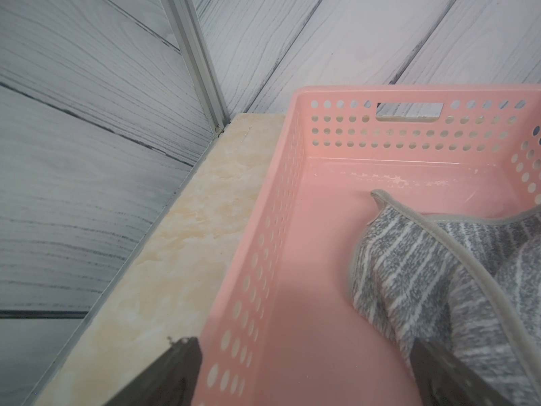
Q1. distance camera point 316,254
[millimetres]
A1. 208 mm

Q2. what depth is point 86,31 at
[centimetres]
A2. 25.4 cm

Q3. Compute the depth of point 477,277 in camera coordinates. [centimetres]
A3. 12.8 cm

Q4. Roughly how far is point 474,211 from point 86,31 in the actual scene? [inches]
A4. 16.7 in

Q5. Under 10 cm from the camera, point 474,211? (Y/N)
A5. N

